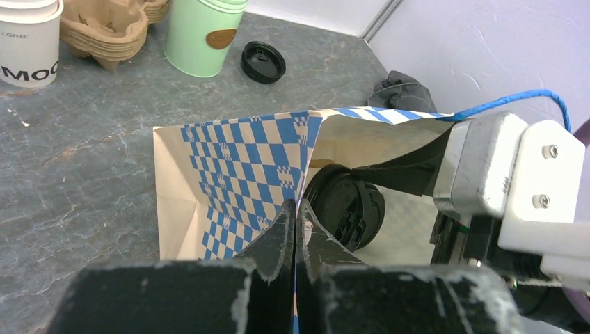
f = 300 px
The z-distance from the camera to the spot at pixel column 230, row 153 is 184 millimetres.
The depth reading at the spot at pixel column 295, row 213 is 127 millimetres.
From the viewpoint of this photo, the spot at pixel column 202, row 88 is 525 millimetres away.
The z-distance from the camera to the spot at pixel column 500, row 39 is 738 millimetres.
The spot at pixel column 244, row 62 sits 588 millimetres from the camera.
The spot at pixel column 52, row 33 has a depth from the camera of 340 millimetres.
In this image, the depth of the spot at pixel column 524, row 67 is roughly 707 millimetres.
